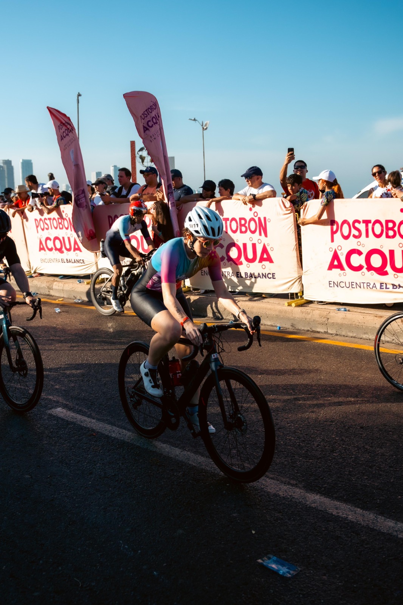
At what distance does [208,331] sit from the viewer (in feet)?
12.7

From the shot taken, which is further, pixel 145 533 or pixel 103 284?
pixel 103 284

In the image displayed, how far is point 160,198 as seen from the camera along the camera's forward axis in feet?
34.3

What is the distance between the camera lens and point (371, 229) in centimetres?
833

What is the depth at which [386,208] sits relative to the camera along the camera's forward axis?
8.16 meters

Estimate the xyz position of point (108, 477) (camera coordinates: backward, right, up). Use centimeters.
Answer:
(-414, -66, -124)

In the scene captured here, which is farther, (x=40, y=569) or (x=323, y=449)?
(x=323, y=449)

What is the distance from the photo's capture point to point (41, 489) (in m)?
3.99

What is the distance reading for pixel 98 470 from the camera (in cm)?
425

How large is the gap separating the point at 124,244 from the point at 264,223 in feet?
7.89

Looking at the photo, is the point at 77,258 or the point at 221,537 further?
the point at 77,258

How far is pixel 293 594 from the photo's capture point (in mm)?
2832

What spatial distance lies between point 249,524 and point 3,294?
3.35 meters

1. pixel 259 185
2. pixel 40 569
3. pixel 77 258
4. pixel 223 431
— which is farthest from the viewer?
pixel 77 258

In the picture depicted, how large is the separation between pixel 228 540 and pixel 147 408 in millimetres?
1663

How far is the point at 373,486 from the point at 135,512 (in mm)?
1570

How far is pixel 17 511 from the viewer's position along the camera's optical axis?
372cm

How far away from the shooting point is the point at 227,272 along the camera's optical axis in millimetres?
10266

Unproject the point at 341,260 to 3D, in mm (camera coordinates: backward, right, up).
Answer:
(-8758, 2110, 635)

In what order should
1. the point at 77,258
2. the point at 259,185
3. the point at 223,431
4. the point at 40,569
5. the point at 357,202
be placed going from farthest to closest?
the point at 77,258 → the point at 259,185 → the point at 357,202 → the point at 223,431 → the point at 40,569

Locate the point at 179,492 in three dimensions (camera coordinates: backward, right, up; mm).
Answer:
(-3881, -150, -1271)

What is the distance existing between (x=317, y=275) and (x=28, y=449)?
572 centimetres

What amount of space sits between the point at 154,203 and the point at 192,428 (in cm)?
581
